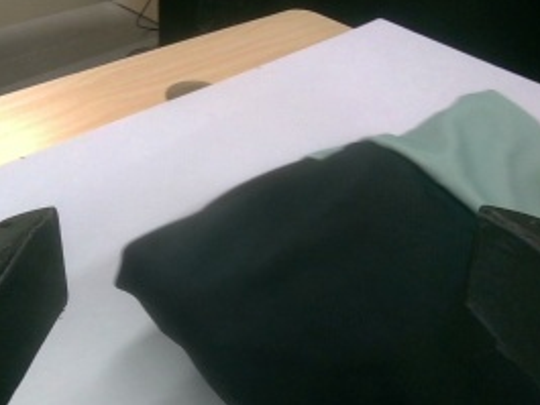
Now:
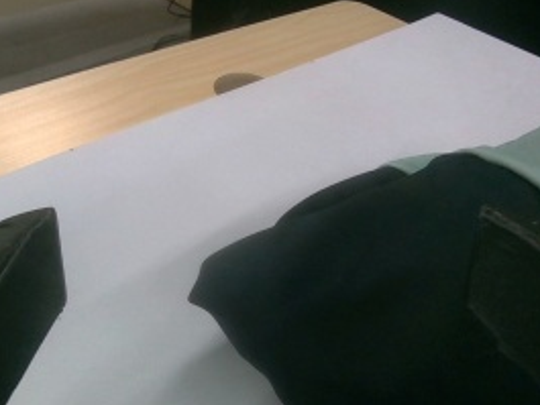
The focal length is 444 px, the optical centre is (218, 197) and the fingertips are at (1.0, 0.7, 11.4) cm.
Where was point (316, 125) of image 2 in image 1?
[257, 125]
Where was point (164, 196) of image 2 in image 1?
[111, 196]
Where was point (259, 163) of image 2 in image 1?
[202, 162]
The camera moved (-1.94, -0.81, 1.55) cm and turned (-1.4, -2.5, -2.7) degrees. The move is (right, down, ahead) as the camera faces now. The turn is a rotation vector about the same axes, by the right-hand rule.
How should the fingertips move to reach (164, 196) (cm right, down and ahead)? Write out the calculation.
In image 1: (111, 196)
Lens distortion: small
Without the rotation = (111, 196) rotated by (1.4, 2.5, 2.7) degrees = (132, 181)
Parallax in x = 132 - 164 = -32 px
Pixels from centre = 132 - 218 = -86 px
Depth = (focal length * move right - pixels from centre * move ahead) / parallax = (444 * (-1.94) - (-86) * 1.55) / (-32) = (-861.36 - (-133.3)) / (-32) = -728.06 / (-32) = 22.8 cm
Right of the camera = (x - centre x) * depth / focal length = (164 - 218) * 22.8 / 444 = -2.8 cm
Down from the camera = (y - centre y) * depth / focal length = (196 - 197) * 22.8 / 444 = -0.1 cm
From the fingertips = (right, down, depth) - fingertips = (-2.8, -0.1, 22.8) - (1.0, 0.7, 11.4) = (-3.8, -0.8, 11.4) cm
Between the fingers? no
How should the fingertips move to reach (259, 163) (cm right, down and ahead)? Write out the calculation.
In image 1: (202, 162)
Lens distortion: small
Without the rotation = (202, 162) rotated by (1.4, 2.5, 2.7) degrees = (223, 151)
Parallax in x = 223 - 259 = -36 px
Pixels from centre = 223 - 218 = 5 px
Depth = (focal length * move right - pixels from centre * move ahead) / parallax = (444 * (-1.94) - 5 * 1.55) / (-36) = (-861.36 - 7.75) / (-36) = -869.11 / (-36) = 24.1 cm
Right of the camera = (x - centre x) * depth / focal length = (259 - 218) * 24.1 / 444 = 2.2 cm
Down from the camera = (y - centre y) * depth / focal length = (163 - 197) * 24.1 / 444 = -1.8 cm
From the fingertips = (right, down, depth) - fingertips = (2.2, -1.8, 24.1) - (1.0, 0.7, 11.4) = (1.2, -2.5, 12.7) cm
Between the fingers? no
